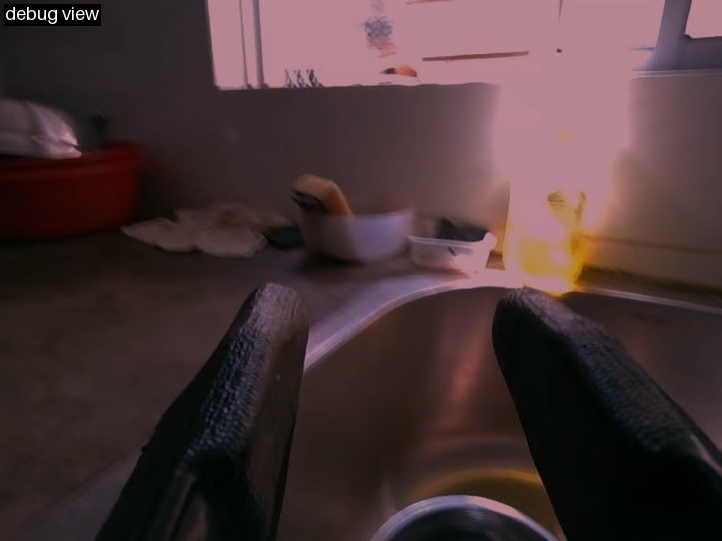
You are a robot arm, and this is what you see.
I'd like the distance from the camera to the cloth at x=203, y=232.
62.5 centimeters.

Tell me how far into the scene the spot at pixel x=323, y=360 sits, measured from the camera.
32.5 centimeters.

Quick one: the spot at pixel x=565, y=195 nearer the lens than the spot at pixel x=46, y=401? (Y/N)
N.

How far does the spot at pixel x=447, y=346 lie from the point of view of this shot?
44.3 centimeters.

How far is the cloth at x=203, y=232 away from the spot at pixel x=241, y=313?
57.6 centimeters.

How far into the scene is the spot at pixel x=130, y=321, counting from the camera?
37.5 centimeters.

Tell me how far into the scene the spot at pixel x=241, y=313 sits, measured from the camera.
8.5 centimeters.

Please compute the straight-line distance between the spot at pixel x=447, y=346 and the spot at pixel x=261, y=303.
37.7 centimeters.

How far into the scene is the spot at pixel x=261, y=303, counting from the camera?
8.7 centimeters.

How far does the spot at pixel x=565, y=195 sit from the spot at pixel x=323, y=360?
27.0 centimeters.

